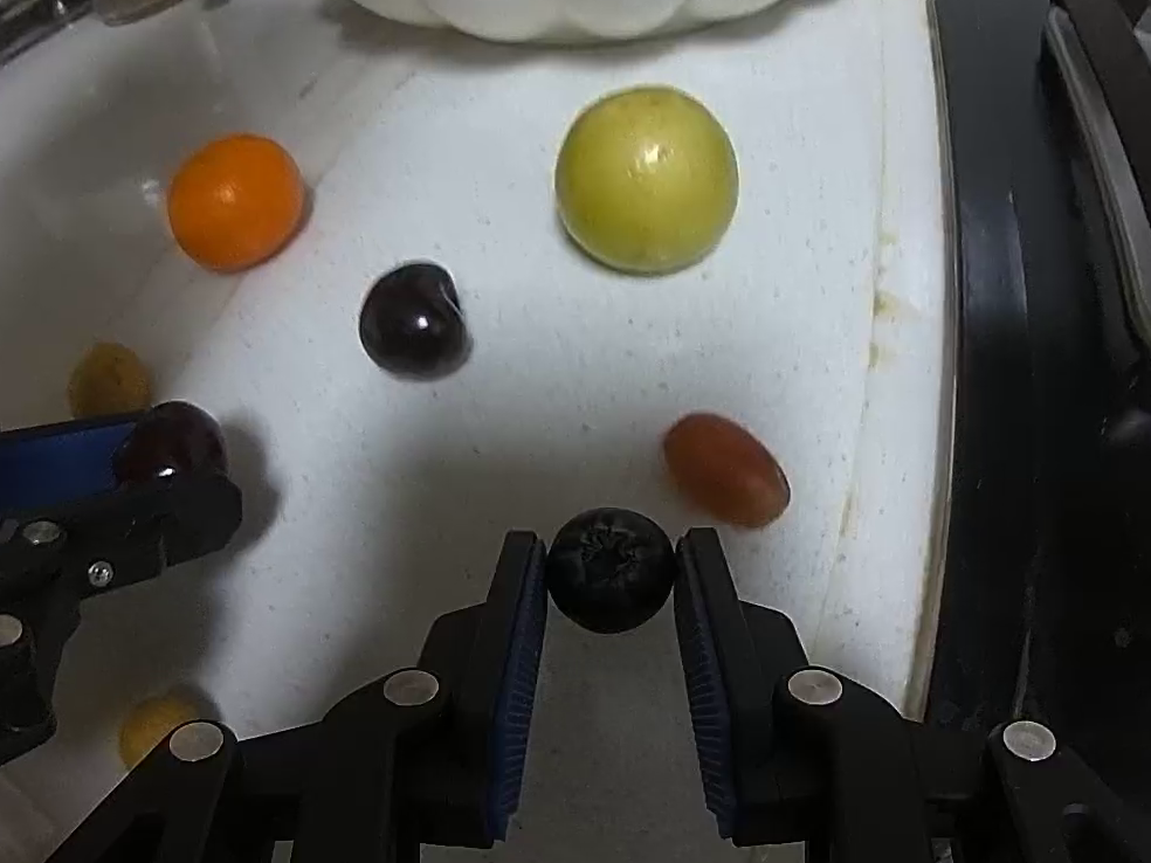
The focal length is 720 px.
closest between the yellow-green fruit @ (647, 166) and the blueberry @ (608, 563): blueberry
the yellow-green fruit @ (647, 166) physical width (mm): 45
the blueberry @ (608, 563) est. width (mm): 22
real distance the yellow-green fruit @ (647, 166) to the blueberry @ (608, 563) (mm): 93
